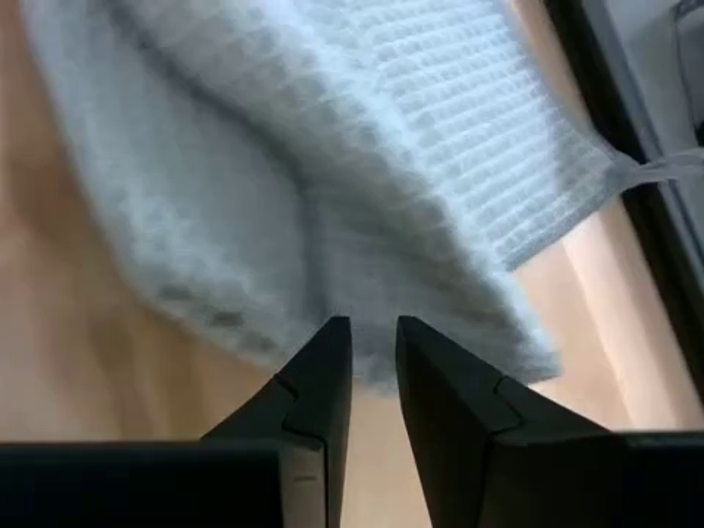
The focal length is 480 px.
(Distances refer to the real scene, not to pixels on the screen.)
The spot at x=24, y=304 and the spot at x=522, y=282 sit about 16.7cm from each other.
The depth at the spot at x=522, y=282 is 19.2cm.
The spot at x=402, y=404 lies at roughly 10.2cm from the camera.
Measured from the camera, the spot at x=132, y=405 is 11.6cm away.
